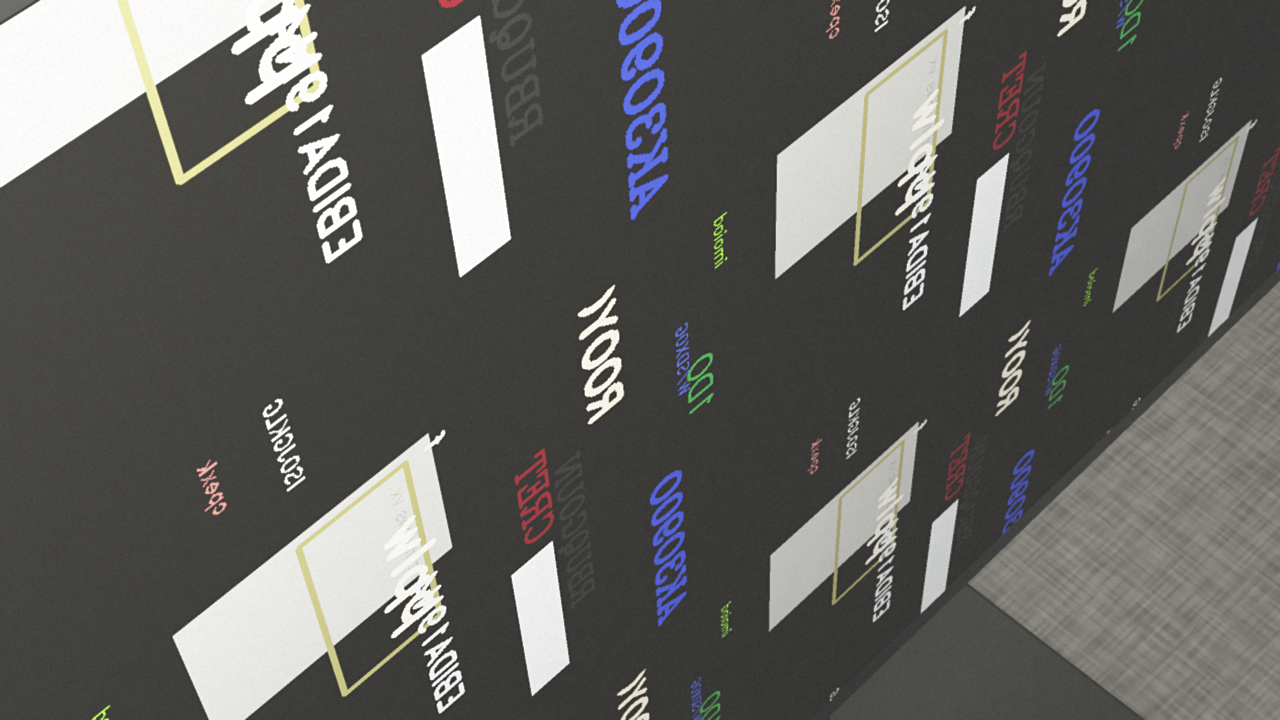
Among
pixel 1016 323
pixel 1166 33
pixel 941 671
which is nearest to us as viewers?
pixel 1166 33

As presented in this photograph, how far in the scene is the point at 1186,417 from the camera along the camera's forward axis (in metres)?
0.72

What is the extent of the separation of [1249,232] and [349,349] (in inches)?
14.58

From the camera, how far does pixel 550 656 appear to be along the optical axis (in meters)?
0.42

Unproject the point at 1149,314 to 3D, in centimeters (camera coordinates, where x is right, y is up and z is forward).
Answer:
(14.0, 1.3, 57.7)

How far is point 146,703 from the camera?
0.32 metres

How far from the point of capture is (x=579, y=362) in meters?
0.36

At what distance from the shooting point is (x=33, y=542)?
276mm

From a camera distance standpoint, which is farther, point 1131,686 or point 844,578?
point 1131,686

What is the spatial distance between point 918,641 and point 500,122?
0.40 m

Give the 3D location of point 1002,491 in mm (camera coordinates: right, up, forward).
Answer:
(99, -36, 571)

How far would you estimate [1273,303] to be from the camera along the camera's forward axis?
751mm

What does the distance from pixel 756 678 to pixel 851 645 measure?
0.157 feet

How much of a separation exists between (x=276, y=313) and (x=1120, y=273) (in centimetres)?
30.6

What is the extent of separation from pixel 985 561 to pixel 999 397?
0.09 meters

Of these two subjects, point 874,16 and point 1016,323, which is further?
point 1016,323

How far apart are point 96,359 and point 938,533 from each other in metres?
0.33

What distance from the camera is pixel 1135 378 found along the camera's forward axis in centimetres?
60.2

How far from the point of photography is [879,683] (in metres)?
0.66

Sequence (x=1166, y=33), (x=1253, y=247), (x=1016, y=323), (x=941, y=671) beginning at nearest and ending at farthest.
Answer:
(x=1166, y=33) < (x=1016, y=323) < (x=1253, y=247) < (x=941, y=671)

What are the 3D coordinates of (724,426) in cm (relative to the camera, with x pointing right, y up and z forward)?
(1.7, -1.3, 41.4)

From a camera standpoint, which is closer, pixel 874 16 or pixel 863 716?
pixel 874 16

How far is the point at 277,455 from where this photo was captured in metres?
0.31
